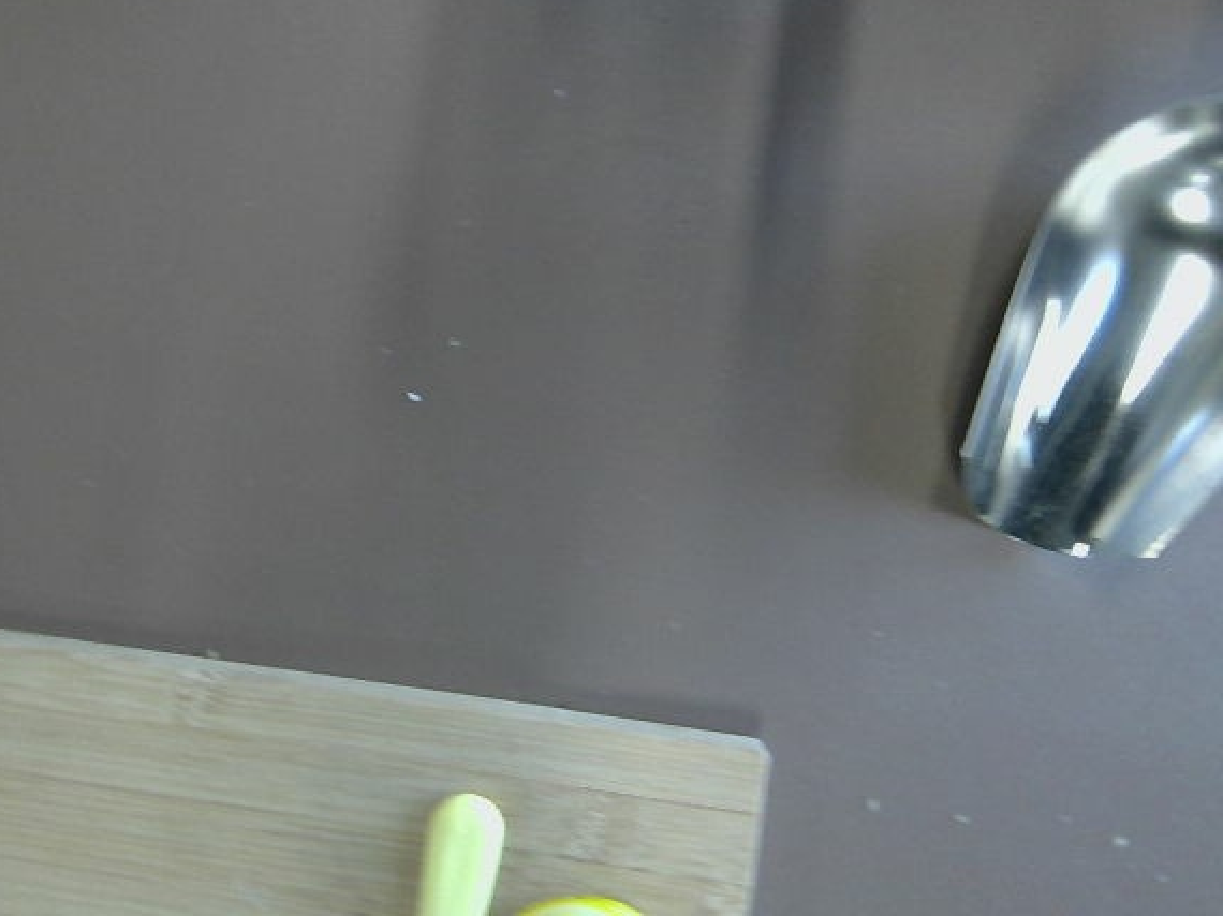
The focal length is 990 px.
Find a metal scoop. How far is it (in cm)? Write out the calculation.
Pixel: (1091, 449)
Endpoints: (1092, 155), (1092, 552)
Size in the image = 552 − 155 = 397 px
True size ≈ 12.6 cm
Distance = focal length × true size / size in the image = 990 × 12.6 / 397 = 31.4 cm
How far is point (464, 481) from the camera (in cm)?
34.1
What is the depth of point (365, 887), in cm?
31.4
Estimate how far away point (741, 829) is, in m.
0.312
